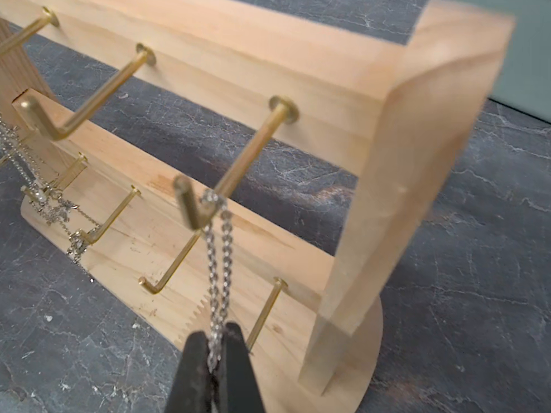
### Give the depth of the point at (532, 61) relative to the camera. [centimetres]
27 cm

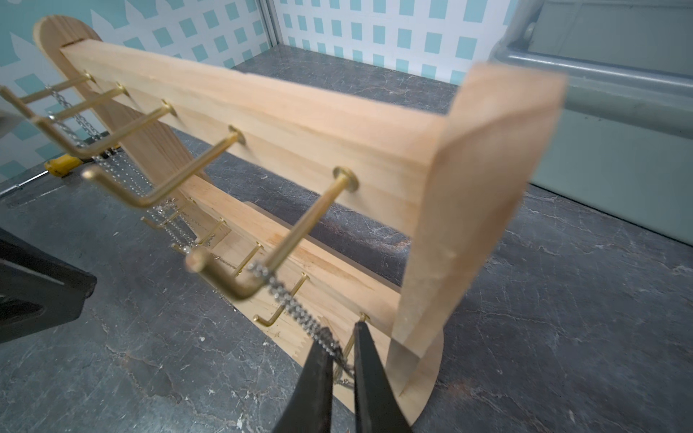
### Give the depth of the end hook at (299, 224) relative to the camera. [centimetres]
5 cm

